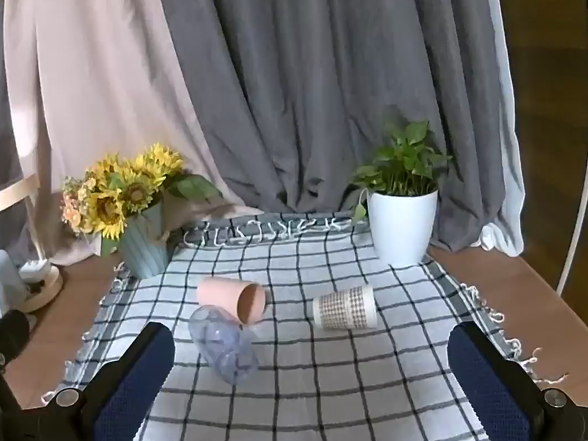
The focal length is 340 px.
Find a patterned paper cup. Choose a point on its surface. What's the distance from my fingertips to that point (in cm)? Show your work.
Where the fingertips would meet: at (313, 322), depth ≈ 12.9 cm
Patterned paper cup: at (350, 308), depth ≈ 49.4 cm
Ahead = object depth - fingertip depth = 49.4 - 12.9 = 36.5 cm
Right of the fingertips ≈ 5.7 cm
Down from the fingertips ≈ 8.2 cm
Distance = √(ahead² + right² + down²) = √(36.5² + 5.7² + 8.2²) = 37.8 cm
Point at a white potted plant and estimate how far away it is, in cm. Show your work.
Location: (399, 180)
Edges: (379, 257), (413, 122)
Apparent size = √((413 - 379)² + (257 - 122)²) = 139 px
Actual size ≈ 27.7 cm
Depth = focal length · actual size / apparent size = 340 · 27.7 / 139 = 67.8 cm
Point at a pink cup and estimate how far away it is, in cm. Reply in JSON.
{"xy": [242, 298], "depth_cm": 55.3}
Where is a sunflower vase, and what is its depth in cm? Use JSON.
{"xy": [143, 250], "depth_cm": 66.8}
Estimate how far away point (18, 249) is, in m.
0.77
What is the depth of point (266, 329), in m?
0.54
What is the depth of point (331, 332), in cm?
52.1
